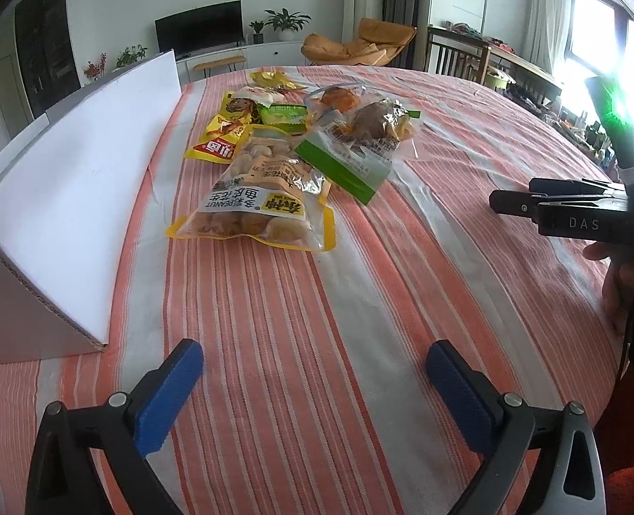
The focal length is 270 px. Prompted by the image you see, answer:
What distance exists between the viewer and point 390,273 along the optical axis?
0.457 ft

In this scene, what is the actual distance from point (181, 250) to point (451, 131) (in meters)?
0.31

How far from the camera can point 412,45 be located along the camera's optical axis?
69.54 inches

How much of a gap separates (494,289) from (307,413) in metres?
0.12

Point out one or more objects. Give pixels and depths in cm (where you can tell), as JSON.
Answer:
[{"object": "white cardboard box", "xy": [70, 192]}, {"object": "yellow-edged peanut bag", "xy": [262, 196], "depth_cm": 14.5}, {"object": "yellow packet", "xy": [222, 133], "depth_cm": 21.1}, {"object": "brown bun", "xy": [379, 124], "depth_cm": 17.6}]

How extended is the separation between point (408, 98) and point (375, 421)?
0.42m

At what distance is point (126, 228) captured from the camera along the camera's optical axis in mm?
162

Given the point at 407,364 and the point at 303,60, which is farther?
the point at 303,60

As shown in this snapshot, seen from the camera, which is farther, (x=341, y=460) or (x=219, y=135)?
(x=219, y=135)

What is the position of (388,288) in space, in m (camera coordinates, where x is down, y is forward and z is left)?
(0.015, 0.133, -0.036)

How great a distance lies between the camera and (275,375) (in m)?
0.10

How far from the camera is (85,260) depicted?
101 mm

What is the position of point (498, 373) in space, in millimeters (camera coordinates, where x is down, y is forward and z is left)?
(55, 100, -89)

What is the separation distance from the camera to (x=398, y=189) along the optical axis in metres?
0.19

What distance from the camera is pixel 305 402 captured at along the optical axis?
0.320 ft

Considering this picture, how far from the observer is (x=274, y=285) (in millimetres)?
134

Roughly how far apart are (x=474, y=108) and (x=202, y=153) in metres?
0.44
